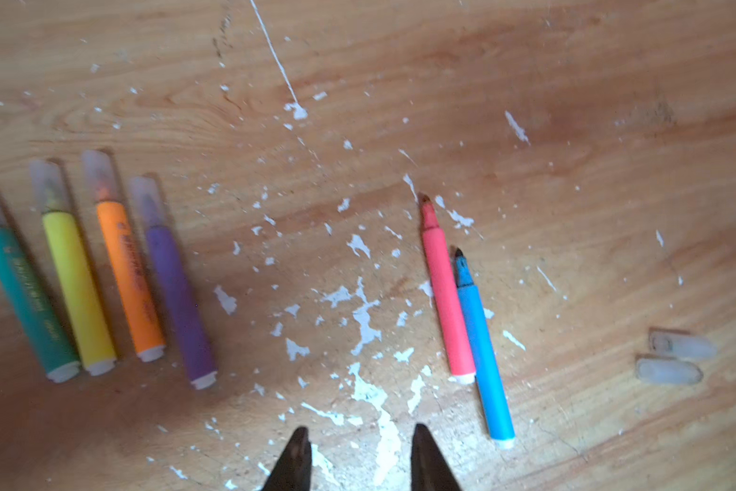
To grab the purple pen at pixel x=162, y=245 from the side while staying clear of the green pen at pixel x=51, y=346, approach from its right or left side, camera's view? Format: JSON
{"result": "right"}
If this photo were printed and then turned round through a half circle, which side would the purple pen at pixel x=162, y=245 be on, left or right? Format: JSON
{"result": "right"}
After a vertical cut through the gripper's center, which piece, right or left, should I keep to get rid of the yellow pen at pixel x=61, y=229? Format: JSON
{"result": "right"}
In a mirrored, selfie-style preview of this shot, which way from the green pen at pixel x=51, y=346 is the blue pen at pixel x=499, y=423: left or right? Format: JSON
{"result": "left"}
If the gripper drifted off the yellow pen at pixel x=61, y=229 and ended up over the blue pen at pixel x=499, y=423, which way did it drift, left or right? Format: JSON
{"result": "right"}
Suppose the image is rotated 180 degrees. Which of the blue pen at pixel x=499, y=423 or the green pen at pixel x=51, y=346 would end up nearer the bottom edge? Format: JSON
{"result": "the green pen"}
